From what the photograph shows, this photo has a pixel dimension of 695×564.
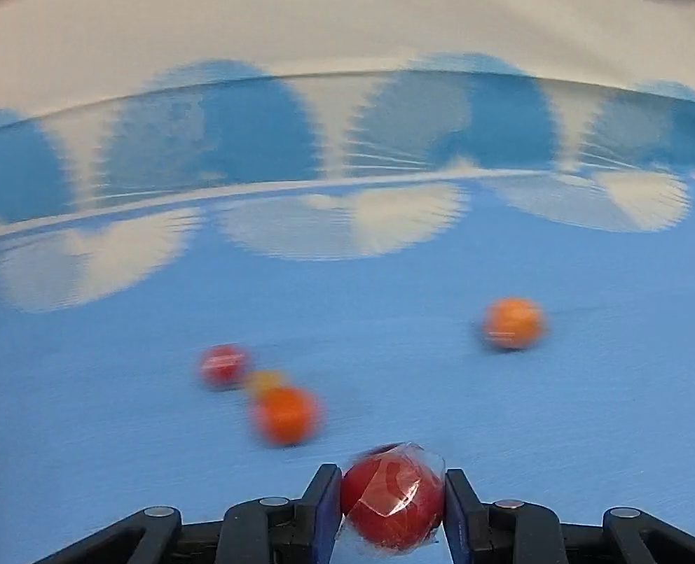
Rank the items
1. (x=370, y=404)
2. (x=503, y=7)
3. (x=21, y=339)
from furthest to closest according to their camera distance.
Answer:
(x=503, y=7)
(x=21, y=339)
(x=370, y=404)

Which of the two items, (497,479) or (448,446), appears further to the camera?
(448,446)

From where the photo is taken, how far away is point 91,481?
29.9 centimetres

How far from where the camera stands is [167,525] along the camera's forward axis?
3.31 inches

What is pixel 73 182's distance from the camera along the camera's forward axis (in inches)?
22.46

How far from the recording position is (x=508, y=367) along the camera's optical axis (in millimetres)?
350

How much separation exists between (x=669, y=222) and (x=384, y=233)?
1.054ft

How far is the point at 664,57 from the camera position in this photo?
57.2cm

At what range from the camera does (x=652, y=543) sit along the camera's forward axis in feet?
0.23

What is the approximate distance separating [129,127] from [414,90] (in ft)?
1.09

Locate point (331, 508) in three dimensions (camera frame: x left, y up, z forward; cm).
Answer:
(0.4, -5.1, 11.2)

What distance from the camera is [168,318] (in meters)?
0.44

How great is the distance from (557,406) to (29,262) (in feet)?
1.94

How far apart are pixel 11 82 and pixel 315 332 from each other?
50.0cm

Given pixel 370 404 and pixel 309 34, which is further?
pixel 309 34

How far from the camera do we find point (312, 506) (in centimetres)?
10.1

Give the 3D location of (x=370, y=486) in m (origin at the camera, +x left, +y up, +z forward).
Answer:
(-0.005, -0.051, 0.123)

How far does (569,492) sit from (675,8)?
2.186ft

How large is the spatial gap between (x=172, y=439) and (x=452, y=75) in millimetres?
492

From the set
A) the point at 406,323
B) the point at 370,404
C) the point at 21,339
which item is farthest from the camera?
the point at 21,339

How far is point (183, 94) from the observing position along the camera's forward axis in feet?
1.83

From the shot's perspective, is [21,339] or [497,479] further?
[21,339]

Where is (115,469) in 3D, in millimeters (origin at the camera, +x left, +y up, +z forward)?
(156, -118, 307)
